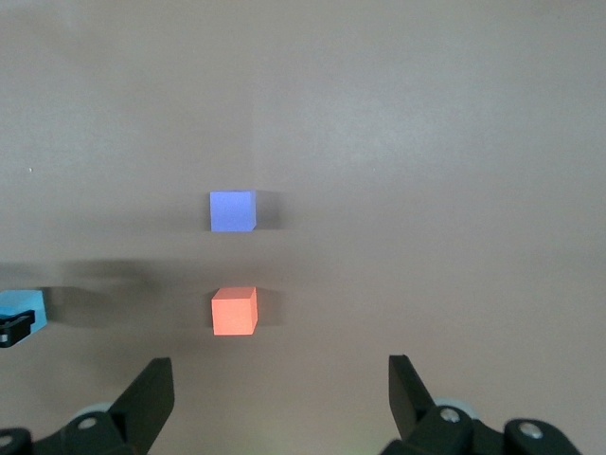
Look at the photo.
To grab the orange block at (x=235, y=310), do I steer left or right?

From what I can see, left.

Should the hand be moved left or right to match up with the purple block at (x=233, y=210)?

Left!

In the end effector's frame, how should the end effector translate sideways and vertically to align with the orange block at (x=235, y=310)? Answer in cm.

You'd move 9.6 centimeters left and 11.6 centimeters down.

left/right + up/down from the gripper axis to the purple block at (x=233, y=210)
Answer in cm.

It's 9.3 centimeters left and 4.2 centimeters up.

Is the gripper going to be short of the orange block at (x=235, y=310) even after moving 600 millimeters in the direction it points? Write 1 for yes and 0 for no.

0

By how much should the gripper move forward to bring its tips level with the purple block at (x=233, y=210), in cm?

I'd say 39.2 centimeters.

